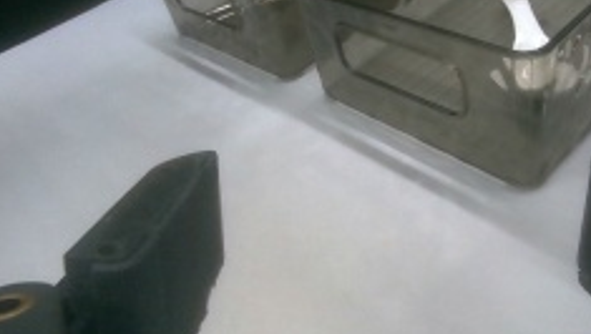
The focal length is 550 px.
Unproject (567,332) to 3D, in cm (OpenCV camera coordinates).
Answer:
(10.0, 6.1, 19.4)

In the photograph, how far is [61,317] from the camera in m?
0.065

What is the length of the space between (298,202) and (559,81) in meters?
0.137

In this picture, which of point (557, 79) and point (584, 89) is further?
point (584, 89)

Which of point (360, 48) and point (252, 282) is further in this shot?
point (360, 48)

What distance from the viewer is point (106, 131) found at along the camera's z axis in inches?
14.84

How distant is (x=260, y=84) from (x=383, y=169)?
0.128 meters

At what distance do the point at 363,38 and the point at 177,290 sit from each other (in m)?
0.222

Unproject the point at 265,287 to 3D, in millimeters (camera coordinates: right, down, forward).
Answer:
(-13, 54, 248)

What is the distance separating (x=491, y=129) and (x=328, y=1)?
10.3 centimetres

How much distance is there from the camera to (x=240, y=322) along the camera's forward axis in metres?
0.238

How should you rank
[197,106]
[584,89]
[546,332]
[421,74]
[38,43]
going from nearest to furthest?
[546,332], [584,89], [421,74], [197,106], [38,43]

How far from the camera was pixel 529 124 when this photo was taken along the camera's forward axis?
0.713 ft

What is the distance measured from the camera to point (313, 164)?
29.9 cm

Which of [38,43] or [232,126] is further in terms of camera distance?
[38,43]

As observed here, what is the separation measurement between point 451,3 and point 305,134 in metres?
0.157

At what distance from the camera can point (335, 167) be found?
0.293m

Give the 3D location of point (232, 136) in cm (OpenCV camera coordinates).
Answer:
(-3.7, -1.9, 33.6)

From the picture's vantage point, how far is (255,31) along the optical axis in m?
0.352

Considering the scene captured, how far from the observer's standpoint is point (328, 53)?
1.004ft

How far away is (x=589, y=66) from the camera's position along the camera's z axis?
8.84 inches

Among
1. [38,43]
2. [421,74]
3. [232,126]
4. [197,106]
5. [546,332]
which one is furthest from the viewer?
[38,43]
